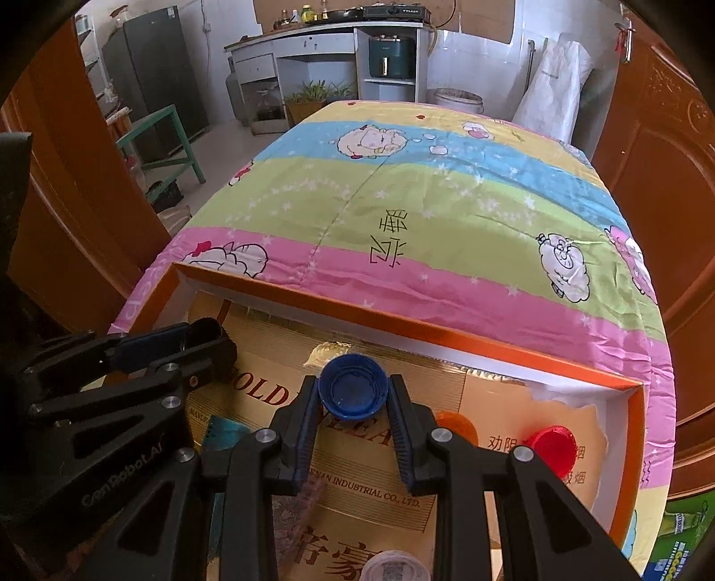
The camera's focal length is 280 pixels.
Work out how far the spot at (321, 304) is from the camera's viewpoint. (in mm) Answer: 129 mm from the camera.
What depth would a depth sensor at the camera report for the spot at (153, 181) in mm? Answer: Around 1305 mm.
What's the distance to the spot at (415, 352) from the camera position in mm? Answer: Estimated at 134 mm.
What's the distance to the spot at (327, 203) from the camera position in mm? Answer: Estimated at 217 mm.
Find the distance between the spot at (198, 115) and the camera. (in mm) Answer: The camera is 1675 mm from the spot at (198, 115).
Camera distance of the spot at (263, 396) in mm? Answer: 133 mm from the camera.
